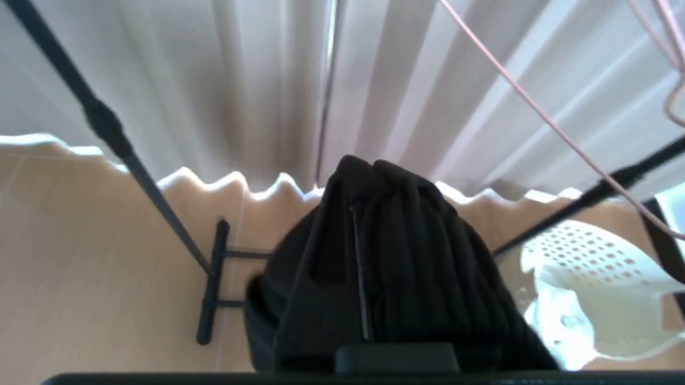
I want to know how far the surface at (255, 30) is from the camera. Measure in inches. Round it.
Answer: 30 in.
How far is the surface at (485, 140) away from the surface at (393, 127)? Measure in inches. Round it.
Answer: 13 in.
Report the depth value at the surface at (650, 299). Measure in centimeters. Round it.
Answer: 102 cm.
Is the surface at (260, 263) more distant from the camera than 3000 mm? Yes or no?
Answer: No.
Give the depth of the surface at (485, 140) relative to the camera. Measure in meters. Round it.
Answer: 1.14 m.
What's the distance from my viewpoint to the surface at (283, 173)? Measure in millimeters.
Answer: 1309 mm.
